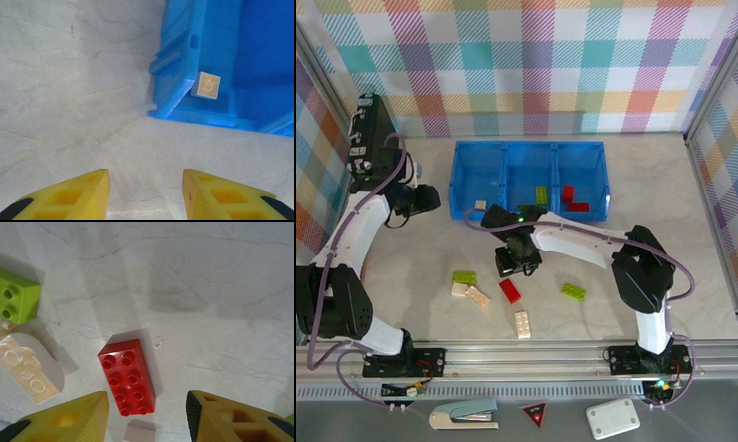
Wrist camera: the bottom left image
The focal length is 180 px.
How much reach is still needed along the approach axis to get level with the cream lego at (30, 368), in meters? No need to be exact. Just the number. 0.06
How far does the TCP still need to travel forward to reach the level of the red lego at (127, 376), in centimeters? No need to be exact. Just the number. 4
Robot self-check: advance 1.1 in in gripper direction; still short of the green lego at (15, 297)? Yes
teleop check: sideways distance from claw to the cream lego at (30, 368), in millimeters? left: 102
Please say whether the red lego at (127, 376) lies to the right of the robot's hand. No
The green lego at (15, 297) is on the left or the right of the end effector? left
